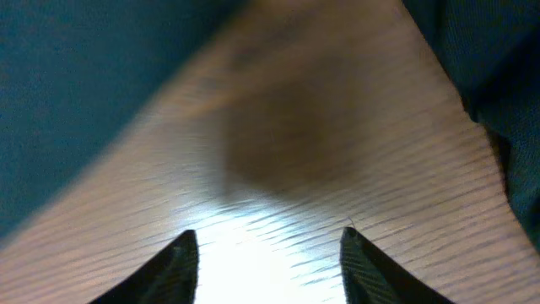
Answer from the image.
With depth held fixed, what translation aligns the gripper with the dark cloth near (481, 33)? (in cm)
Answer: Right: 8.2 cm and up: 6.9 cm
Does the TCP fall short of the dark cloth near (481, 33) after 2.2 cm along its heading? (Y/N)
Answer: Y
